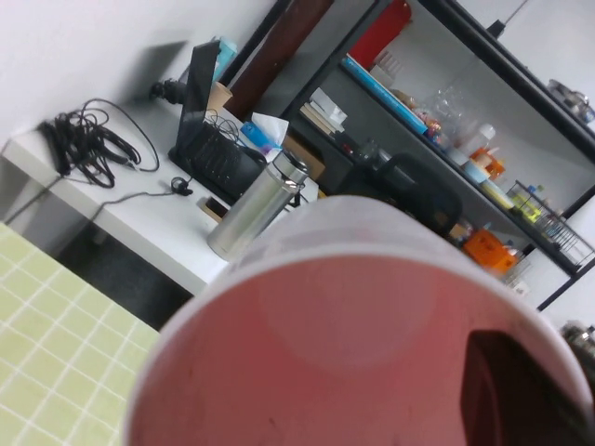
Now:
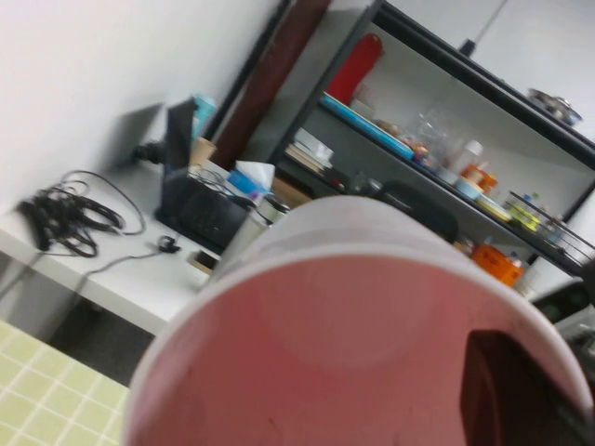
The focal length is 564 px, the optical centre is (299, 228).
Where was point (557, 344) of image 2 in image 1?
on the gripper
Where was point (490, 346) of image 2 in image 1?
on the gripper
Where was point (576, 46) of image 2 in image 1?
out of view
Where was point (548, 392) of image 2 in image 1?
on the gripper
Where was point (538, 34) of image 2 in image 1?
out of view
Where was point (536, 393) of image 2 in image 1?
on the gripper
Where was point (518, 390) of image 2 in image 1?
on the gripper
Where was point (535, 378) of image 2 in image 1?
on the gripper
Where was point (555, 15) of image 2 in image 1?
out of view
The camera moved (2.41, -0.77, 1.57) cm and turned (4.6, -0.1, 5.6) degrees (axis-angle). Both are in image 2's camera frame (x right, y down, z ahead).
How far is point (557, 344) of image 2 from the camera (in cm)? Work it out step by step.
Same point in image 1: it moves with the camera, so can't triangulate
Estimated depth ≈ 9.4 cm
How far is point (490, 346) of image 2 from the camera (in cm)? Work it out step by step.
Same point in image 1: it moves with the camera, so can't triangulate
Estimated depth ≈ 10.4 cm
